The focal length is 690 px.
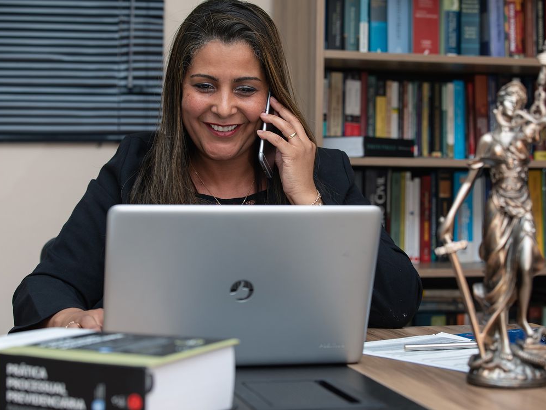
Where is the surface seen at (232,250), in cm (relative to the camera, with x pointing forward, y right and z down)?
(81, -5, 5)

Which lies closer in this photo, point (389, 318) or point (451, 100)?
point (389, 318)

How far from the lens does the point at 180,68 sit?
1.61 m

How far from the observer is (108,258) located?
80cm

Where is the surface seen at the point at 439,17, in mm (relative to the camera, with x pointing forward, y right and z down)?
(2205, 539, -605)

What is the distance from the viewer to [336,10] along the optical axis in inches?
85.0

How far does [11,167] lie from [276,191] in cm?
96

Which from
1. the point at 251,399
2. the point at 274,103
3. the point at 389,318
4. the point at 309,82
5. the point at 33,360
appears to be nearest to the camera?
the point at 33,360

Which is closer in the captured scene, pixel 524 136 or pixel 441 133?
pixel 524 136

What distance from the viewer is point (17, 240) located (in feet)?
7.15

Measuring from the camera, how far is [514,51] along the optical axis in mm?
2256

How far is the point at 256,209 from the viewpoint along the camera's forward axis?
795 mm

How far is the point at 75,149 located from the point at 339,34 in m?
0.91

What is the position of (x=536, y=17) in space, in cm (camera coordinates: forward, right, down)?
(228, 88, -63)

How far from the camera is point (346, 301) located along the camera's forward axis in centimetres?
86

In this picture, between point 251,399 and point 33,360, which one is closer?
point 33,360

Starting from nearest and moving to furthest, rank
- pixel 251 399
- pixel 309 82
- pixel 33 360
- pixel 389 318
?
pixel 33 360 < pixel 251 399 < pixel 389 318 < pixel 309 82

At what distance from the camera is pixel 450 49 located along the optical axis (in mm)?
2216

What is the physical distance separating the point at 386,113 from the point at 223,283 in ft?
5.08

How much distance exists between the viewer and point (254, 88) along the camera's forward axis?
5.28ft

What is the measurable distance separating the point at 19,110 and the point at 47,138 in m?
0.12

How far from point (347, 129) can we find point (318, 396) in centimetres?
156

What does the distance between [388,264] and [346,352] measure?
20.9 inches
